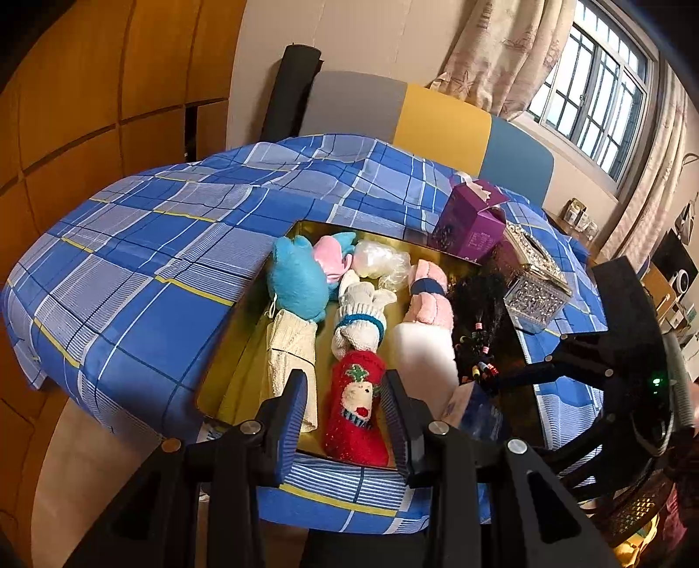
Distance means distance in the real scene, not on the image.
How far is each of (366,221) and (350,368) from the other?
338 millimetres

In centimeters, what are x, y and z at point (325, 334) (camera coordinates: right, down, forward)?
(-1.8, 2.9, 27.1)

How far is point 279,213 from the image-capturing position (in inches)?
17.43

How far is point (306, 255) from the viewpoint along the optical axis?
25.6cm

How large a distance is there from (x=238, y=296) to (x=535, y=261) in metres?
0.380

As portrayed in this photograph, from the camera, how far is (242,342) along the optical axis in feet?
0.761

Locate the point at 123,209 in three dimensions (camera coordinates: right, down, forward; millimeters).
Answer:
(-460, -202, 396)

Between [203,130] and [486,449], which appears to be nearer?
[486,449]

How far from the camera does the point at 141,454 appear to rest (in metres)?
0.155

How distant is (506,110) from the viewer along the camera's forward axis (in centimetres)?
81.8

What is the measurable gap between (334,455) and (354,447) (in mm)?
21

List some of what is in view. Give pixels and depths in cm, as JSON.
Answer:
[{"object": "bedspread", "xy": [131, 271], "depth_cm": 28.2}, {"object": "pink fuzzy sock", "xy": [428, 297], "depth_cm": 27.5}, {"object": "white glove", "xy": [358, 319], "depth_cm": 22.7}, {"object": "cream knit cloth", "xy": [288, 350], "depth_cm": 22.3}, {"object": "padded headboard", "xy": [437, 118], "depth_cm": 82.6}, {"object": "gold tray", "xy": [245, 350], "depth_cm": 23.9}]

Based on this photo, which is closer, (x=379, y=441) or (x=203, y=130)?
(x=379, y=441)

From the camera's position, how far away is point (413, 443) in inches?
2.86

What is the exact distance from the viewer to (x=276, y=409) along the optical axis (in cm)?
8.9

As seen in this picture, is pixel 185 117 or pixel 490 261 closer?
pixel 490 261

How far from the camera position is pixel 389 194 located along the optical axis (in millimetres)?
633

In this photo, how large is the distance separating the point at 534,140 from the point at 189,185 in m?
1.341
